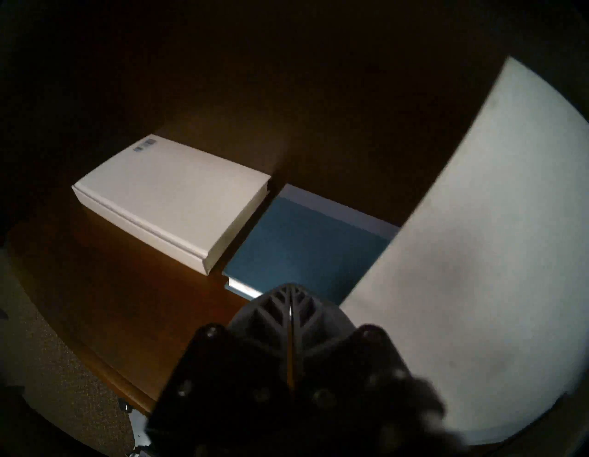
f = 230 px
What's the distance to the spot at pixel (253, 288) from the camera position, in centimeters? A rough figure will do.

21 centimeters

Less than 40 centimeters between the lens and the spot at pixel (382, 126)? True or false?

true

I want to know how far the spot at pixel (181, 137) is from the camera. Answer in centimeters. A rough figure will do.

33 centimeters

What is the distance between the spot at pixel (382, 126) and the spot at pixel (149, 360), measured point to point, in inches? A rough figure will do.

12 inches

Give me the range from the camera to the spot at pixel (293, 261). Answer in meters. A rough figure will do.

0.23 meters

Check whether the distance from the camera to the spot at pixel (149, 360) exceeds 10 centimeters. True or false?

true

